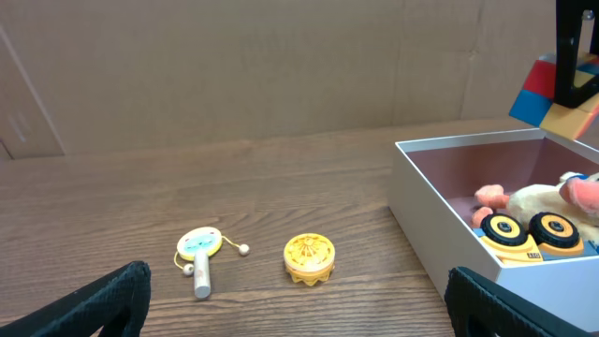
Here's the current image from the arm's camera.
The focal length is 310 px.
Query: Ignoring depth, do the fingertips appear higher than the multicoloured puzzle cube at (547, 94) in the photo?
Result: No.
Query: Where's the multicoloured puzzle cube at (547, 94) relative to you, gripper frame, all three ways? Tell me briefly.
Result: 8 inches to the right, 1 inch up and 6 inches forward.
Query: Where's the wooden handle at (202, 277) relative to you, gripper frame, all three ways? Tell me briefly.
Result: 4 inches to the left, 6 inches down and 6 inches forward.
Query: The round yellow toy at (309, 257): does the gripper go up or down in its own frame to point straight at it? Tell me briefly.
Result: Shift down.
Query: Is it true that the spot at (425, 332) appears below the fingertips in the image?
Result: Yes.
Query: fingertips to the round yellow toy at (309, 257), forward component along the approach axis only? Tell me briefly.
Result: The round yellow toy at (309, 257) is 6 inches ahead.
